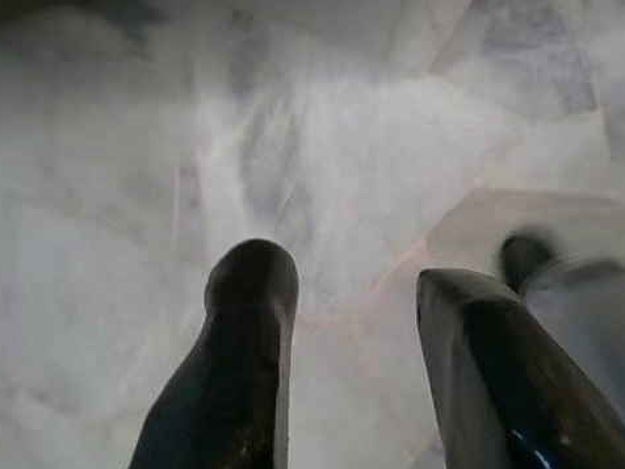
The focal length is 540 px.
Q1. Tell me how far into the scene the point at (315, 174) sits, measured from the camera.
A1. Looks like 64.4 centimeters.

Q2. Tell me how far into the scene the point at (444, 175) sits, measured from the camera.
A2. Looks like 61.0 centimeters.

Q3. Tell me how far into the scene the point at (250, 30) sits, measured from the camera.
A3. Looks like 65.8 centimeters.

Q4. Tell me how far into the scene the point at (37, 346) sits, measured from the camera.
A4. Looks like 76.4 centimeters.

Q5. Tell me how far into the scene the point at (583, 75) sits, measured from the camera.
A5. Looks like 57.4 centimeters.

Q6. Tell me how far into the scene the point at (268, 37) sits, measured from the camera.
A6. Looks like 65.3 centimeters.

